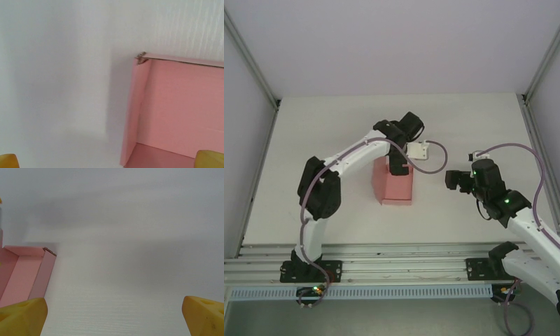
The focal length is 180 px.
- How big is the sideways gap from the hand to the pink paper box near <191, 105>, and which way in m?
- Right 0.082 metres
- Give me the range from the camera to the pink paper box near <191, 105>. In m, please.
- 0.163 metres
